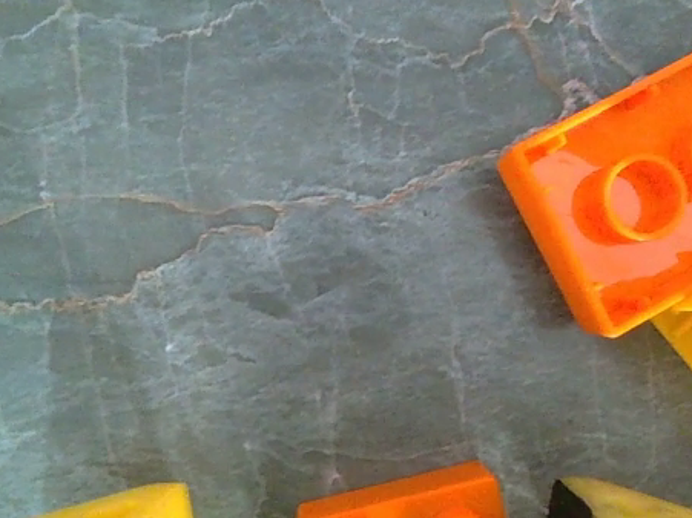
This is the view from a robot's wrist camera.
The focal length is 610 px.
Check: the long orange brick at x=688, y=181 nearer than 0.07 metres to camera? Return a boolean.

False

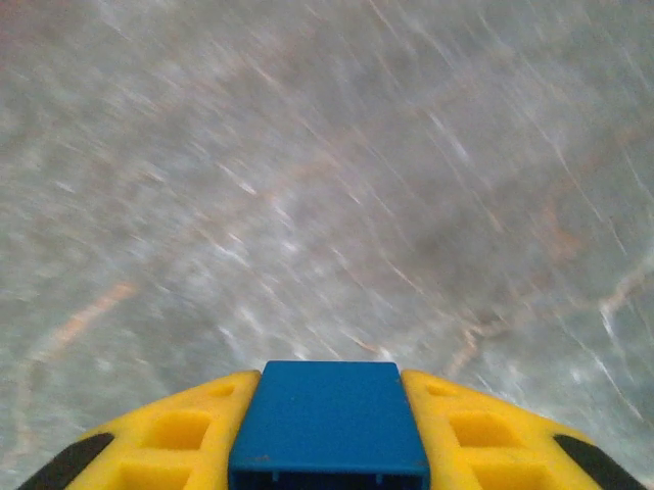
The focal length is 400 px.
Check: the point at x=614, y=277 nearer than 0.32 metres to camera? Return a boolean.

True

